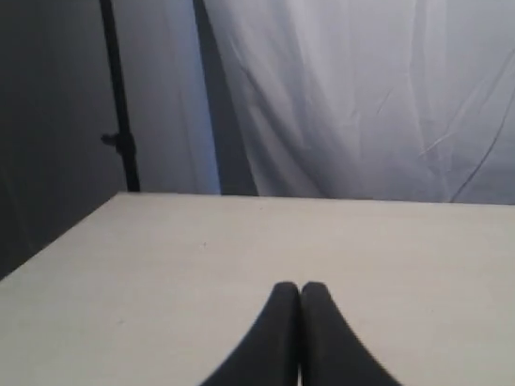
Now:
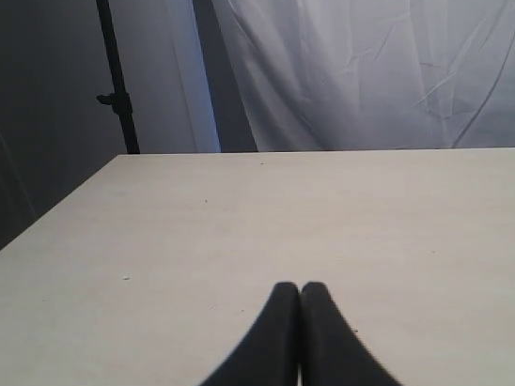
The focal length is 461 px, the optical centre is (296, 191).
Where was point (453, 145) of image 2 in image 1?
[452, 198]
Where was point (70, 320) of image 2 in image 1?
[58, 374]
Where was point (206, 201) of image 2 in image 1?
[203, 249]
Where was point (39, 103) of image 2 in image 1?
[43, 140]
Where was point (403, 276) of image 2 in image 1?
[400, 340]
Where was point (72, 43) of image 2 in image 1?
[81, 84]
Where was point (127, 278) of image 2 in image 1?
[118, 330]
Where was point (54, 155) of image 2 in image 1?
[54, 191]
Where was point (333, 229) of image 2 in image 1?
[330, 285]
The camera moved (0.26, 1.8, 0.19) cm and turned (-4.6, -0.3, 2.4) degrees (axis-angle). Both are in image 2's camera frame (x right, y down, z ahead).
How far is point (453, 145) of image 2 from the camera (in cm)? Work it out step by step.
Match in image 1: (452, 198)
Lens distortion: small
With the camera's turn undone = (452, 198) rotated by (4.6, 0.3, -2.4) degrees = (454, 154)
Disparity in y = 154 - 145 = 9 px, too small to triangulate
Depth ≈ 76.7 cm
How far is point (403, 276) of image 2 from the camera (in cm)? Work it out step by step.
Match in image 1: (400, 340)
Lens distortion: small
With the camera's turn undone = (400, 340) rotated by (4.6, 0.3, -2.4) degrees = (405, 296)
Disparity in y = 296 - 276 = 20 px
Pixels from centre = 296 - 191 = 105 px
Depth = (focal length × move down - pixels from centre × move ahead) / disparity = (461 × 1.8 - 105 × 0.19) / 20 = (829.8 - 19.95) / 20 = 809.85 / 20 = 40.5 cm
